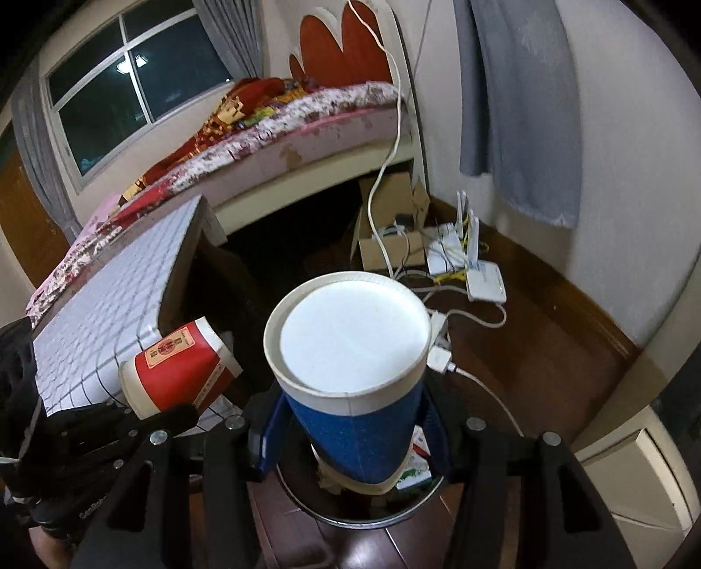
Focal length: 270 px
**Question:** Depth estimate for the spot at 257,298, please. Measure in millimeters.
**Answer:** 787 mm

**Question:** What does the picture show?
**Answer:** A gripper holds an upside-down paper cup over a bin in a bedroom, with another paper cup to the left.

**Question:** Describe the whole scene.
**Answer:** In a bedroom with a dark floor, a black gripper holds a blue and white cup above a round bin, while a red cup is off to the left. Behind them are a bed with patterned bedding, a window with grey curtains, and a corner with cardboard, white devices and cables. A grey cloth hangs on the wall at the right.

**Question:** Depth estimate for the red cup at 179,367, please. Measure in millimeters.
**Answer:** 144 mm

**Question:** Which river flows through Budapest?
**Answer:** The Danube

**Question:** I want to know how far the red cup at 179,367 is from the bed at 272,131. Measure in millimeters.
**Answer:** 739 mm

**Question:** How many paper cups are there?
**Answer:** Two paper cups

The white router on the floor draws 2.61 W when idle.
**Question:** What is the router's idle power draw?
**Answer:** The router draws 2.61 W when idle.

